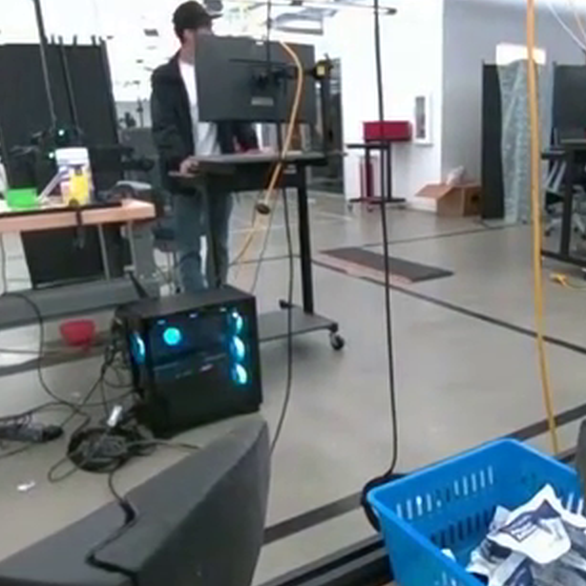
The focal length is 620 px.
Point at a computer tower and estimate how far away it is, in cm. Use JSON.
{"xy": [188, 333], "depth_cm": 217.8}
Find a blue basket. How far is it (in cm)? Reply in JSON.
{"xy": [438, 506], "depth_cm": 35.2}
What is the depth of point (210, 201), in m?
2.530
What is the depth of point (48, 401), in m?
2.412
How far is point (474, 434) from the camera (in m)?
2.022
